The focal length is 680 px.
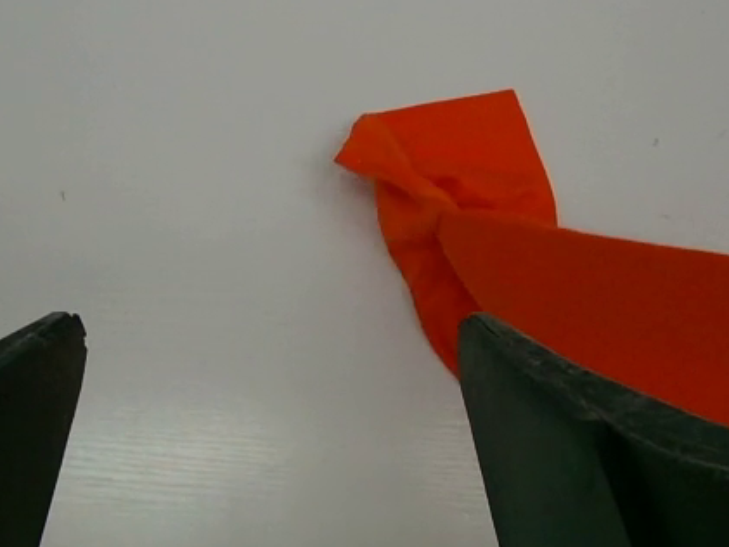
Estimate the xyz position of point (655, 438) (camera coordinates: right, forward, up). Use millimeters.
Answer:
(33, 82, -19)

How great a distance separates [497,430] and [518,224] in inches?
10.52

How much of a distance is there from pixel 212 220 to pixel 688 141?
0.977 feet

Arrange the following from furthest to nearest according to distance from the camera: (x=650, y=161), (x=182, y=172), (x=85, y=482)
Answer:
(x=650, y=161) > (x=182, y=172) > (x=85, y=482)

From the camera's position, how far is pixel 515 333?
129 mm

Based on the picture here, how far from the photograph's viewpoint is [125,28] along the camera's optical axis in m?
0.429

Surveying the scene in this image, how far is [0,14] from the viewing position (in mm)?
425

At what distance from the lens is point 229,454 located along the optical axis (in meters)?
0.346

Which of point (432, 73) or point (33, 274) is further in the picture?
point (432, 73)

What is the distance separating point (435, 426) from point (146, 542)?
0.157 m

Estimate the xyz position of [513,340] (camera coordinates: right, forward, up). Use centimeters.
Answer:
(2.6, 12.5, -1.2)

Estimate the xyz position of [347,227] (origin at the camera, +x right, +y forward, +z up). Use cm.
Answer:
(-1.1, 39.6, 2.7)

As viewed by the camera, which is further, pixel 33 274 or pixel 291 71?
pixel 291 71

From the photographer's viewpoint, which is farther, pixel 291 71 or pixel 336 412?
pixel 291 71

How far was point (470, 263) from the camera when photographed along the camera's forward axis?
37.6cm

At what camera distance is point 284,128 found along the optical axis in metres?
0.414

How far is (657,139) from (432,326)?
193mm

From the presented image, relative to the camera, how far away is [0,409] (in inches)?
4.13

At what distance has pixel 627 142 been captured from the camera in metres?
0.434

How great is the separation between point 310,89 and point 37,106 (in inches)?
6.81

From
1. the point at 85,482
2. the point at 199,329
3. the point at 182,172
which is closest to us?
the point at 85,482

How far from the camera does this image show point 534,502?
0.109m

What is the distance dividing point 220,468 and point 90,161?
0.647 ft
